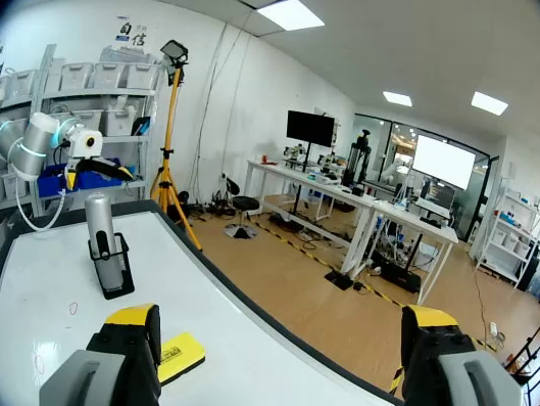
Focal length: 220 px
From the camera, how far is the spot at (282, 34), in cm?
Its depth is about 246.2 cm.
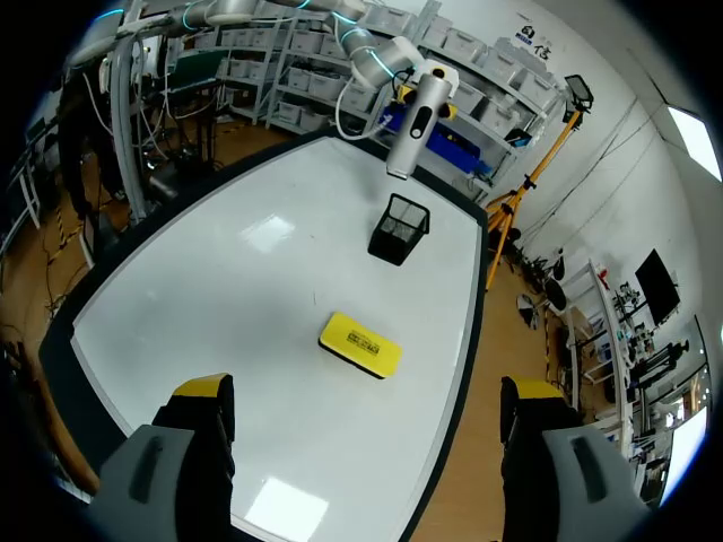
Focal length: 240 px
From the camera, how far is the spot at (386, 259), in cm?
Its depth is about 44.0 cm.
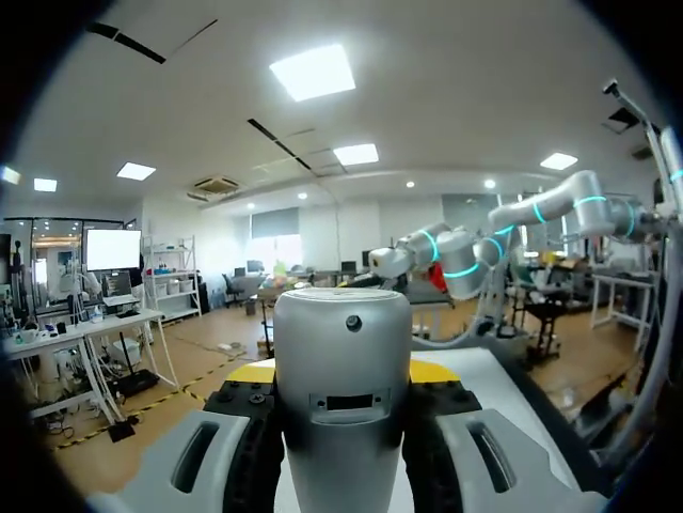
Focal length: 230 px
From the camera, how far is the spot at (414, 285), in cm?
Its depth is about 237.5 cm.
